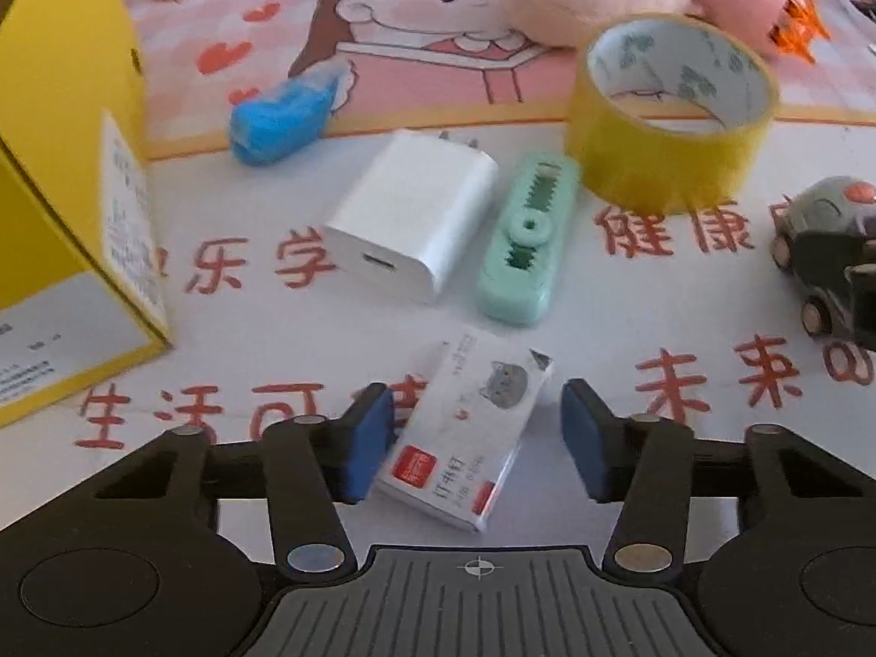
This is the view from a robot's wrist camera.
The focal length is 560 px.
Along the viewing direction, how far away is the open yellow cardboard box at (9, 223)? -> 107 millimeters
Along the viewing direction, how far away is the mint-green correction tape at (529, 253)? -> 183 millimeters
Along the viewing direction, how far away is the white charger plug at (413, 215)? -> 178 millimeters
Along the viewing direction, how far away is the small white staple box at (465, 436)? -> 148 millimeters
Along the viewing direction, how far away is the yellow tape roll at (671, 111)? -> 248 millimeters
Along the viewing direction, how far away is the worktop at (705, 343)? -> 179 millimeters
